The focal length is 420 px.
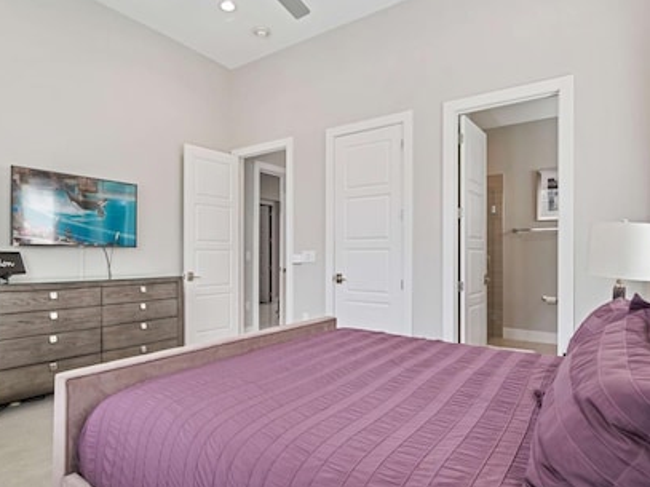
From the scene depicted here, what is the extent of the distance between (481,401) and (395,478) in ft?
2.03

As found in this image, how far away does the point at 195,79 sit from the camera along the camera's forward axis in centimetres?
464

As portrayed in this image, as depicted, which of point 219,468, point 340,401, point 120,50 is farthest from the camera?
point 120,50

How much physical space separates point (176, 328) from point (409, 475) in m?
3.27

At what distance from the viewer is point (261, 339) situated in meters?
2.17

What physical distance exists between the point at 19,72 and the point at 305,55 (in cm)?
262

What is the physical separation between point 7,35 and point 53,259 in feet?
5.79

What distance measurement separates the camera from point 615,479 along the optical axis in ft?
2.51

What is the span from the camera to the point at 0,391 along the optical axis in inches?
101

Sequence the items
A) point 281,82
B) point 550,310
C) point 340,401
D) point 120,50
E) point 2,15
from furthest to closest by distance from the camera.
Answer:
point 550,310, point 281,82, point 120,50, point 2,15, point 340,401

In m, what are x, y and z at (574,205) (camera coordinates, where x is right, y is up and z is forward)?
(1.69, 0.26, 3.11)

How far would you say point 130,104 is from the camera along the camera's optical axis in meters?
3.95

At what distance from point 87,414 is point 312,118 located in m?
3.57

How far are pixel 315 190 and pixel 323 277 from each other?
881mm

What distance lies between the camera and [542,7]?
3.28 meters

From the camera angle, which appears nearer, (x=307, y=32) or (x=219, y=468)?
(x=219, y=468)

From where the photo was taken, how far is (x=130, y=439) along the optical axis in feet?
4.04

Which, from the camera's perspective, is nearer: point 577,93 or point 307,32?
point 577,93

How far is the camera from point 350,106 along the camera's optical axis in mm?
4134

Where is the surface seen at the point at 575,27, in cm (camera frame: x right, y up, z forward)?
(171, 149, 315)

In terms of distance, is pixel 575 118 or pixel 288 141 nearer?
pixel 575 118

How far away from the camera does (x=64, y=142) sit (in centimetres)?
341

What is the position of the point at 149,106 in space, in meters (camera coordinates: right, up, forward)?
(-1.79, 1.38, 4.13)
